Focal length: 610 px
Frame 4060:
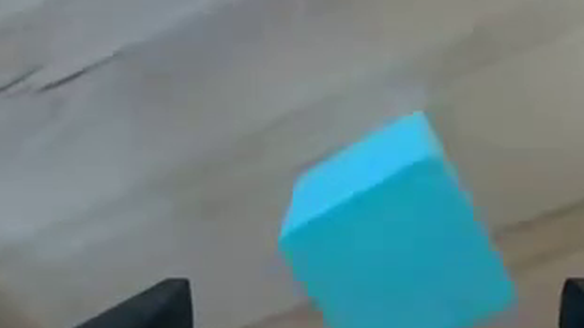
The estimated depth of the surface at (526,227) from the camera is 12.7 centimetres.
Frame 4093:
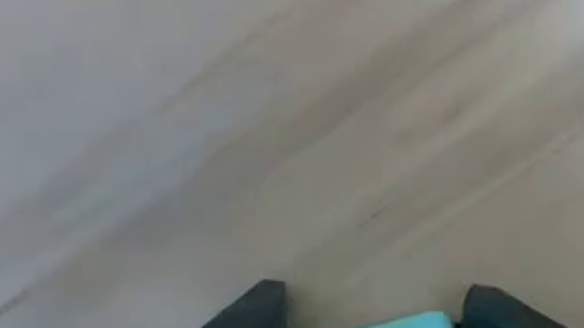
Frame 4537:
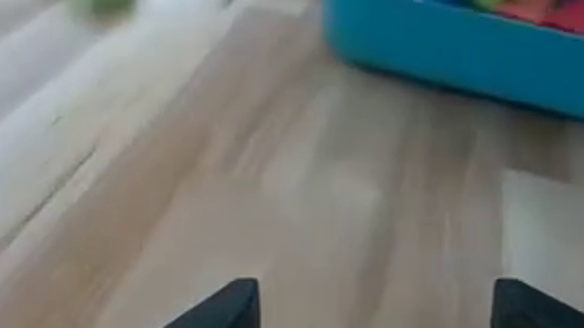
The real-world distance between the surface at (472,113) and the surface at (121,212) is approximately 18.9 centimetres.
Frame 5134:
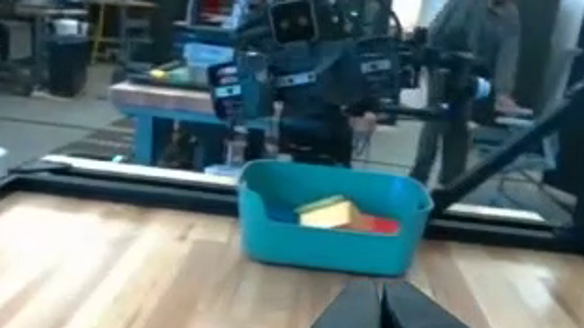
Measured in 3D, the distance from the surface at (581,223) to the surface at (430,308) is 74.4 centimetres.
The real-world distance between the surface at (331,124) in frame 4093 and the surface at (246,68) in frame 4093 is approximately 1.8 centimetres.
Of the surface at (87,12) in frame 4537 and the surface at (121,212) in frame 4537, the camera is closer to the surface at (121,212) in frame 4537.
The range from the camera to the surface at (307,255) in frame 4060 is 10.2 centimetres.
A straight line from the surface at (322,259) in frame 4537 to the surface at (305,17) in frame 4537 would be 21.1 centimetres long.
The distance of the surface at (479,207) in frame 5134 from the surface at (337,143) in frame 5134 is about 26.3 centimetres.
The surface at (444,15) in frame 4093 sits 10.3 centimetres from the camera.
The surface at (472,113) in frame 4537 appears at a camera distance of 32.4 centimetres.
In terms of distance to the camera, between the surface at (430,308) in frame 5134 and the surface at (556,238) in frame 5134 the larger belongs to the surface at (556,238) in frame 5134.
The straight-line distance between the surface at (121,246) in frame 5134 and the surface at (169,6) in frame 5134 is 439.6 centimetres.
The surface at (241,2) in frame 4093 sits 10.6 centimetres from the camera.
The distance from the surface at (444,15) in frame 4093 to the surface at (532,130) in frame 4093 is 2.5 centimetres.
